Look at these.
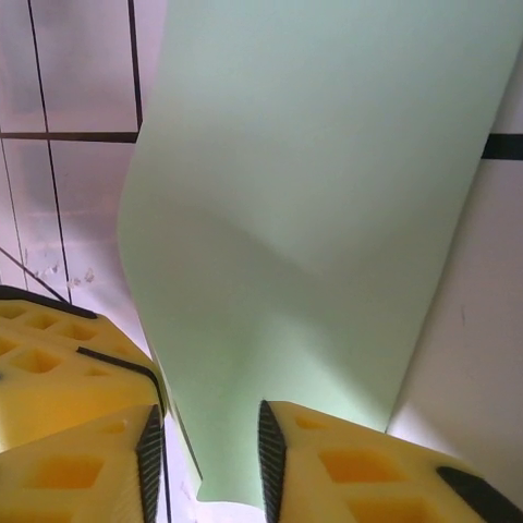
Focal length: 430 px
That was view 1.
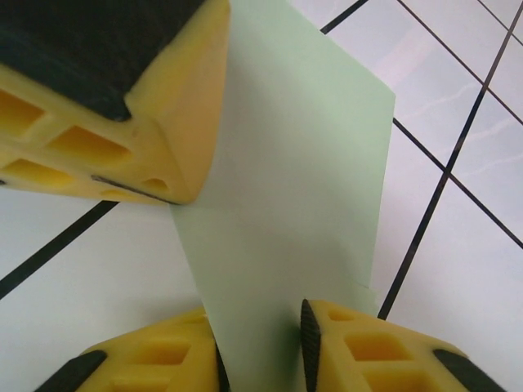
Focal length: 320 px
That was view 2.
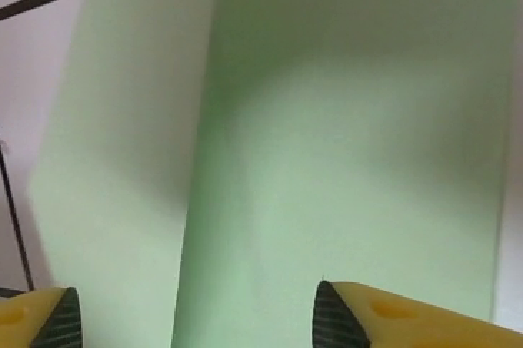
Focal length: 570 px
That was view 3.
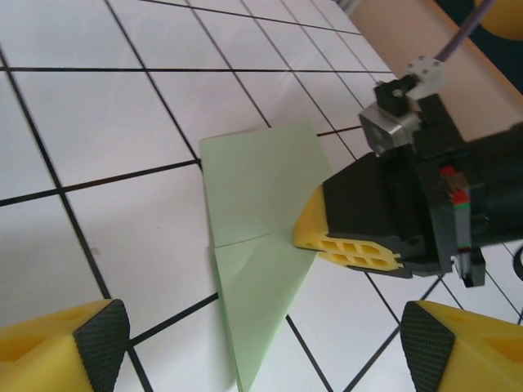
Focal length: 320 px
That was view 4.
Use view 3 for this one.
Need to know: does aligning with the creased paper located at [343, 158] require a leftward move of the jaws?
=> nope
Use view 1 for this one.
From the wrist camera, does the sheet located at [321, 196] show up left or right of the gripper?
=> right
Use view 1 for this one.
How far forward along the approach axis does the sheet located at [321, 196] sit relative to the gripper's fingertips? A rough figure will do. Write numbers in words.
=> twenty-seven millimetres
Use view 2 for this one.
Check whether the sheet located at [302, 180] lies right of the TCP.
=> yep
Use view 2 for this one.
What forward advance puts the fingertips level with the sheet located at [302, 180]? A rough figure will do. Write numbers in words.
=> forty-eight millimetres
